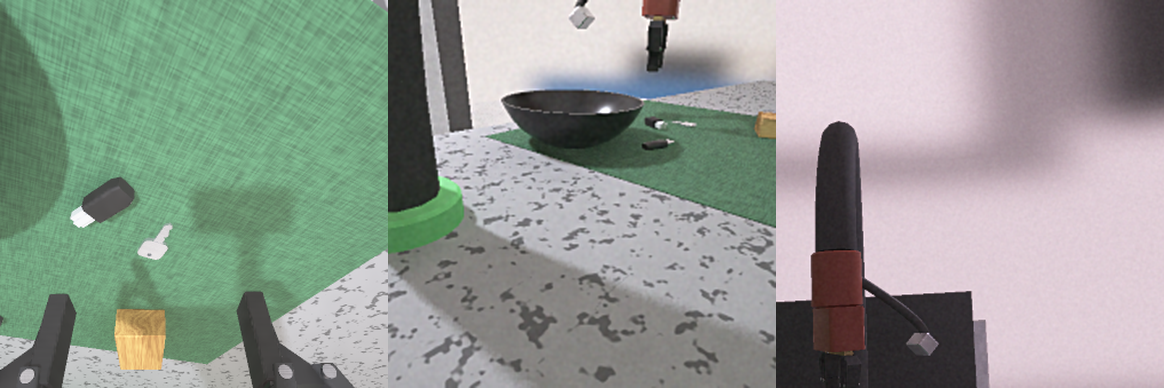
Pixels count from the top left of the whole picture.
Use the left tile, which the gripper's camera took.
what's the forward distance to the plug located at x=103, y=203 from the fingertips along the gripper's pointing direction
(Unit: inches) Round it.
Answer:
3 in.
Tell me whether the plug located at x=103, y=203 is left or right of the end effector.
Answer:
Left, no doubt.
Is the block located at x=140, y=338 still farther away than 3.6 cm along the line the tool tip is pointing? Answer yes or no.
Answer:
Yes.
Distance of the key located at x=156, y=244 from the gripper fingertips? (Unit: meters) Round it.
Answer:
Looks like 0.10 m.
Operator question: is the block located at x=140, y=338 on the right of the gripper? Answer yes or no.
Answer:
No.
